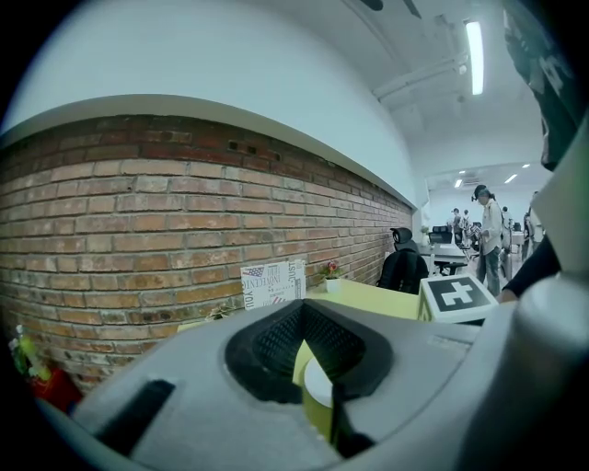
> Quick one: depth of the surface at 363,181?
Close to 40.0 inches.
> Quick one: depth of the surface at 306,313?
Close to 3.8 inches.
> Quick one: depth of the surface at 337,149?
Close to 23.4 inches.
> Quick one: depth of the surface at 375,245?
Close to 44.4 inches.
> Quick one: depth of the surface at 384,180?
Close to 38.1 inches.
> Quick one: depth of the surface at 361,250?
Close to 38.4 inches.
